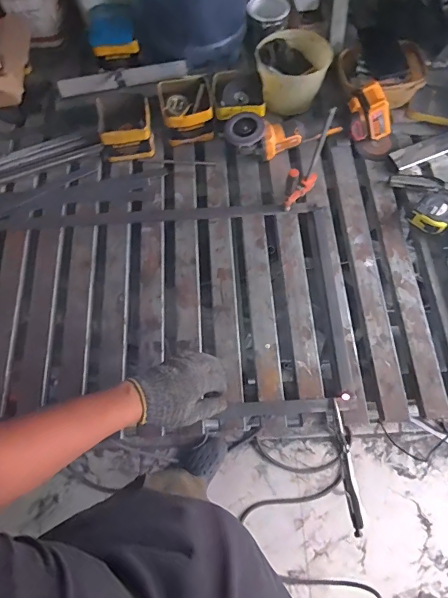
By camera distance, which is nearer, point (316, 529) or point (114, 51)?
point (114, 51)

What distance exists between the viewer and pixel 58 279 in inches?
32.32

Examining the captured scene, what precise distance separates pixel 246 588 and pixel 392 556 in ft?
4.116

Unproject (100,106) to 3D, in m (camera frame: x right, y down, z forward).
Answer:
(-0.280, -0.436, 0.873)

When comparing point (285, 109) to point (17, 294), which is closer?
point (17, 294)

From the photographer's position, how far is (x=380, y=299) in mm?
792

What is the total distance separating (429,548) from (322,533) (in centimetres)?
36.9

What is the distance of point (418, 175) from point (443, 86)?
0.826 ft

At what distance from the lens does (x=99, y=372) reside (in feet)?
2.451

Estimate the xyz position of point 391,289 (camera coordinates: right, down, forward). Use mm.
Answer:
(346, -19, 798)

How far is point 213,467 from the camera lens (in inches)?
55.63

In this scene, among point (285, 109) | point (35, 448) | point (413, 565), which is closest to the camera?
point (35, 448)

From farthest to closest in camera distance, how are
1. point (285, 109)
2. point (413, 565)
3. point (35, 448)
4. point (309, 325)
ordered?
1. point (413, 565)
2. point (285, 109)
3. point (309, 325)
4. point (35, 448)

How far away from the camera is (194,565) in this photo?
1.224 ft

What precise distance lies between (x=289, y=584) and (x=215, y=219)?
48.93 inches

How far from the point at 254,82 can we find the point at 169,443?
1.234m

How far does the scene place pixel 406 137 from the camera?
0.935m

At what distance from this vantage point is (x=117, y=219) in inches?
34.34

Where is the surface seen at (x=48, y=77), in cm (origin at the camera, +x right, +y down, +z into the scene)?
(-47.6, -60.0, 104.6)

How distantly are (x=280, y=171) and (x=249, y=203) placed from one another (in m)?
0.118

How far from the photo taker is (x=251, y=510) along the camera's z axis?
1.384 metres

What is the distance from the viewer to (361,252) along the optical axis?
2.724ft

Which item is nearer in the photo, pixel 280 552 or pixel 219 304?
pixel 219 304
